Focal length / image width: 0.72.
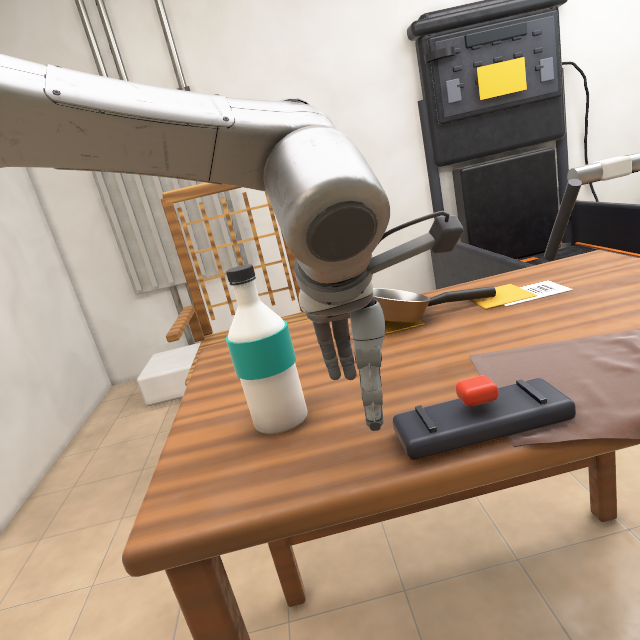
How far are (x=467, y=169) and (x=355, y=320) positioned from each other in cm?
266.3

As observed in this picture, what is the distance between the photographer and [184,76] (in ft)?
8.555

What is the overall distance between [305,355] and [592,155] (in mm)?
2987

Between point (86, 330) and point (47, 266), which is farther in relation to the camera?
point (86, 330)

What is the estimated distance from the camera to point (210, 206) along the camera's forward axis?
2791 mm

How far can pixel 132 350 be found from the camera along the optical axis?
3.019 metres

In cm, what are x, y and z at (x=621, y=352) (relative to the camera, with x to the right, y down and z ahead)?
(39.9, 4.3, 61.7)

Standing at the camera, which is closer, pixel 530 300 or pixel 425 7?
pixel 530 300

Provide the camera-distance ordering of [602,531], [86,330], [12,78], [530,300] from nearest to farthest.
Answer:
[12,78] < [530,300] < [602,531] < [86,330]

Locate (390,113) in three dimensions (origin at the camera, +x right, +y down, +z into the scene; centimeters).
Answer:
(42.0, -123.1, 278.2)

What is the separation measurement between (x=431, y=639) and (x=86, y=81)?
47.75 inches

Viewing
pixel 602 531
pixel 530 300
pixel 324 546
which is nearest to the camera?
pixel 530 300

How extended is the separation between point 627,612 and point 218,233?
2519 mm

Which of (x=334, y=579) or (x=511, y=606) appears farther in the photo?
(x=334, y=579)

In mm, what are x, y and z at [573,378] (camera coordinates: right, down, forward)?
(317, 73, 583)

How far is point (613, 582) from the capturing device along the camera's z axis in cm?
107.7

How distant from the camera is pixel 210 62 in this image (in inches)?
102.44

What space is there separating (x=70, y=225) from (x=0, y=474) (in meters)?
1.496

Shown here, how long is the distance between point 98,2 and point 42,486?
7.974 ft

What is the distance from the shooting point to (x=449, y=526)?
1.338 m

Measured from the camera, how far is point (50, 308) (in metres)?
2.546

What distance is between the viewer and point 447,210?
2.985 metres

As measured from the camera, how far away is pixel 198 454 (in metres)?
0.611
